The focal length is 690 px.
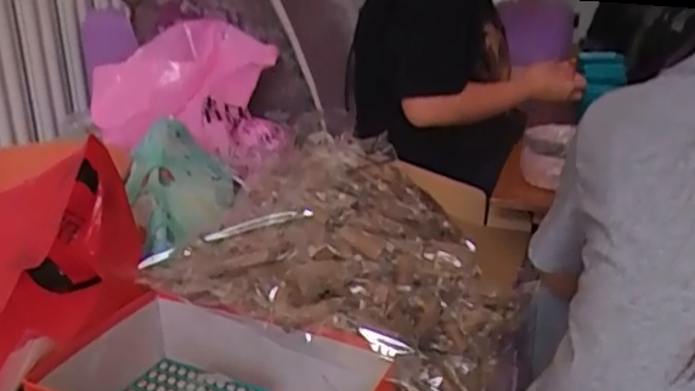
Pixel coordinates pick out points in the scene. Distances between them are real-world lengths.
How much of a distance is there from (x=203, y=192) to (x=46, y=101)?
0.66m

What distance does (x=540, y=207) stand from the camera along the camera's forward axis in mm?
1108

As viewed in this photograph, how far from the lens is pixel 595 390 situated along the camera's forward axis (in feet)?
1.70

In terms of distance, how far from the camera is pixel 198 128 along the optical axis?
3.847 feet

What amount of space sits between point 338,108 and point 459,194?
0.974 feet

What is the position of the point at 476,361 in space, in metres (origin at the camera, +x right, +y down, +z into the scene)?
(0.144, 0.185, 0.766)

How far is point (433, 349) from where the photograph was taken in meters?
0.77

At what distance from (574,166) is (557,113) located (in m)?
0.50

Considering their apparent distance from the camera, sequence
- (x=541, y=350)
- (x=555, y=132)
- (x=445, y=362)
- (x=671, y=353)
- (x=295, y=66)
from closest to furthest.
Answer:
1. (x=671, y=353)
2. (x=445, y=362)
3. (x=541, y=350)
4. (x=555, y=132)
5. (x=295, y=66)

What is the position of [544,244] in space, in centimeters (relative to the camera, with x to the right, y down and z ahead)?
(19.6, 4.9, 68.1)

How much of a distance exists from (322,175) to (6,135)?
2.280 feet

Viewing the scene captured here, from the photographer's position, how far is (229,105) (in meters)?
1.23

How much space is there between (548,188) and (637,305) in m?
0.59

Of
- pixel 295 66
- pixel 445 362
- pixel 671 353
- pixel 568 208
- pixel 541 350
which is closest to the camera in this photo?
pixel 671 353

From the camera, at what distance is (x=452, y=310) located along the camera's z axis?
2.562 ft

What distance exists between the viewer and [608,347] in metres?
0.52

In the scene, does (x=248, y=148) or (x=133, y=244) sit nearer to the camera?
(x=133, y=244)

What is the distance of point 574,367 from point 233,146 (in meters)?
0.73

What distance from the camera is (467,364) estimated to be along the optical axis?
748 millimetres

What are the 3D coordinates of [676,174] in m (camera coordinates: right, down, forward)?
(0.238, -0.015, 0.499)

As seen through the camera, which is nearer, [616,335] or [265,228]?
[616,335]

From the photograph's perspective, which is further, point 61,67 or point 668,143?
point 61,67

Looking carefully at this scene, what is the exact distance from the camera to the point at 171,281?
0.77 m
